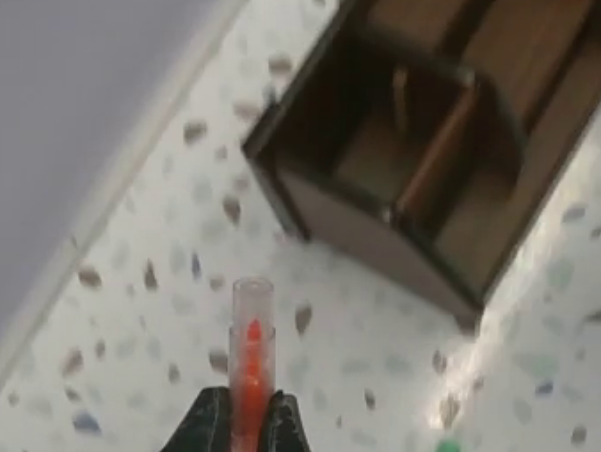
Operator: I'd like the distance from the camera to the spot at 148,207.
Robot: 19.4 inches.
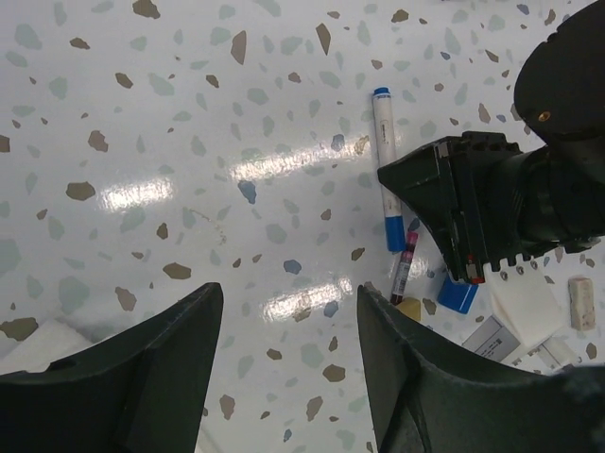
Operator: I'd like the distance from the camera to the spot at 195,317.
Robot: 4.4 inches.
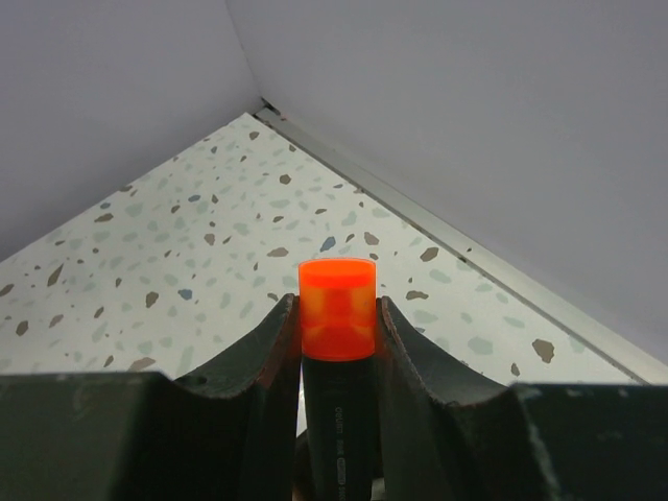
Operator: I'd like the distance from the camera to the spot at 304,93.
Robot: 20.5 inches.
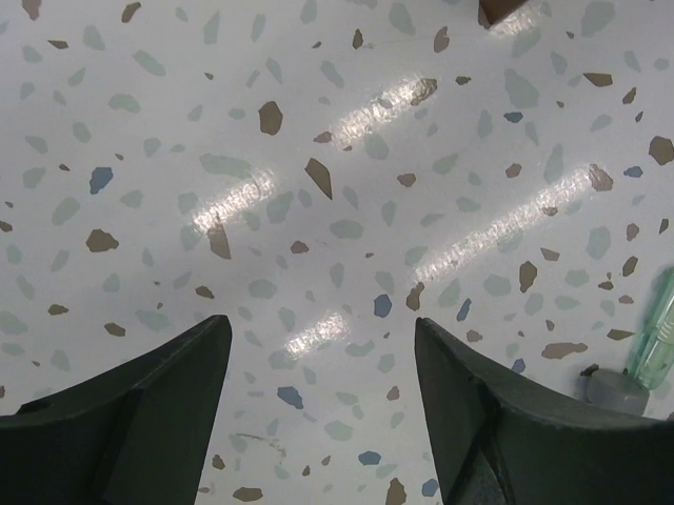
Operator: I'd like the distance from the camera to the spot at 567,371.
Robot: 11.0 inches.
